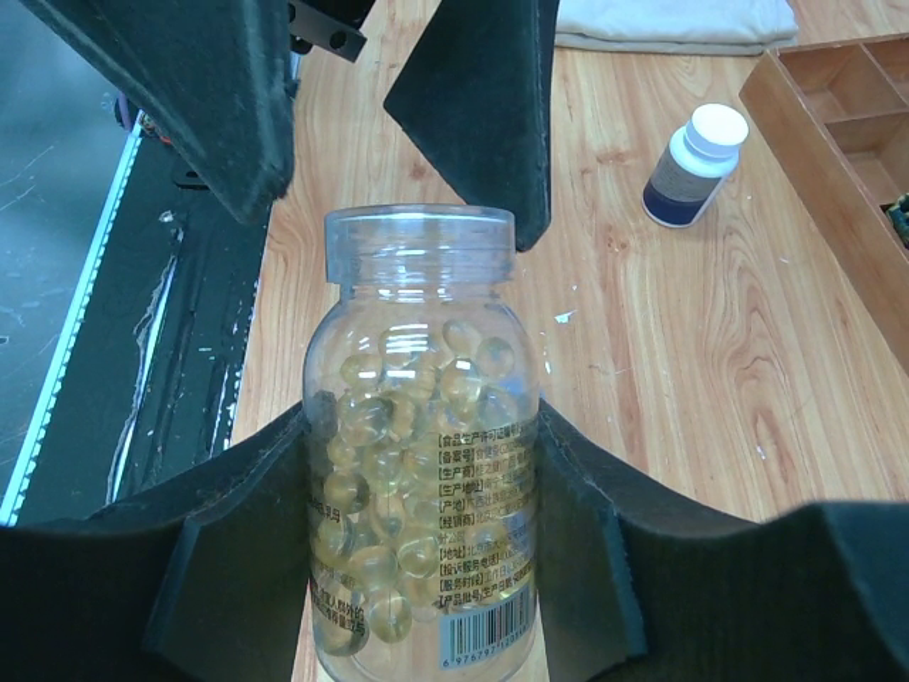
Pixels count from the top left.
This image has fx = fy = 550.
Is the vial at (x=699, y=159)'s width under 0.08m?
yes
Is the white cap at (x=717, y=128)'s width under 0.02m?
no
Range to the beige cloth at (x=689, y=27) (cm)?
52.2cm from the camera.
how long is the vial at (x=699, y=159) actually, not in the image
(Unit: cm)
I'd put the vial at (x=699, y=159) at 9.5cm.
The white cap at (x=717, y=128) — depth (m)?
Approximately 0.375m.
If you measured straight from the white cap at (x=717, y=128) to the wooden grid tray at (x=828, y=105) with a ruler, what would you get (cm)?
22.9cm or so.
